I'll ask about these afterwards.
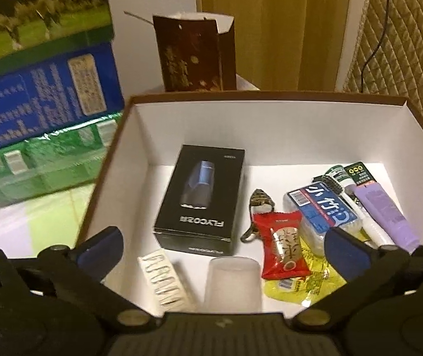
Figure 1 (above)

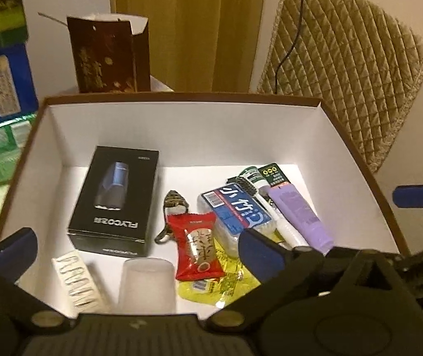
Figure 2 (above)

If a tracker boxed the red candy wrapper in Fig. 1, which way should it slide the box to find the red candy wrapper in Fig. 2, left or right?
left
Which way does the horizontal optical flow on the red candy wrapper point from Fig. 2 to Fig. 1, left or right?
right
